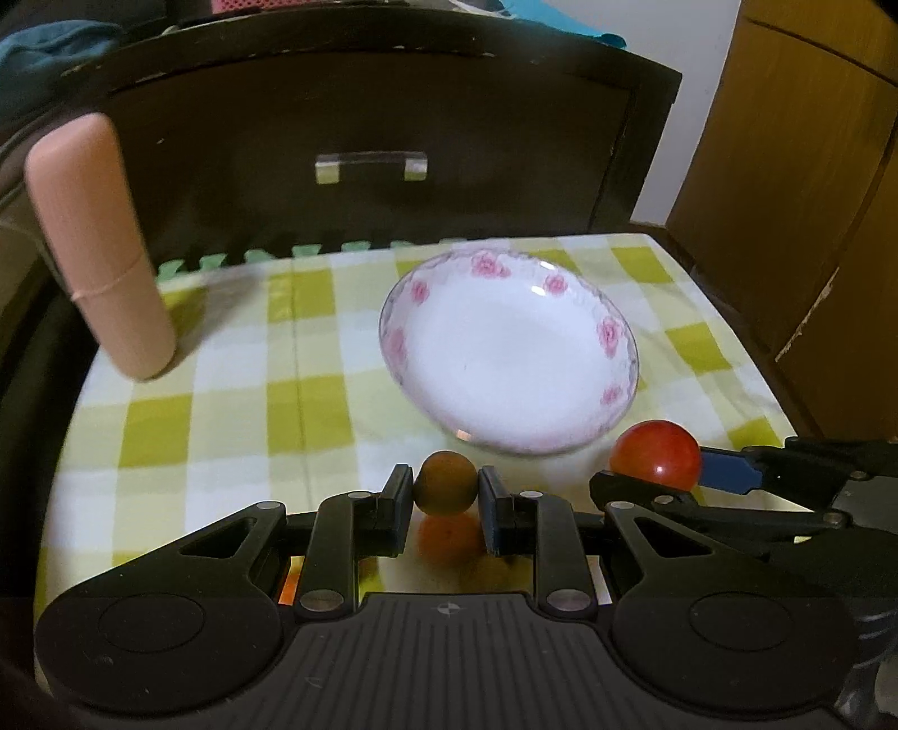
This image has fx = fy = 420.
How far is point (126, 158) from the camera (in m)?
0.23
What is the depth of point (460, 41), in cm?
23.6
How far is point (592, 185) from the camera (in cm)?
36.0
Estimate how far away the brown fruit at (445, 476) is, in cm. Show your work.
Physical span ~ 2.3 cm
Edge pixels: (445, 451), (445, 515)
Span in the image = 515 - 451 = 64 px
Distance = focal length * physical span / span in the image = 420 * 2.3 / 64 = 15.1 cm
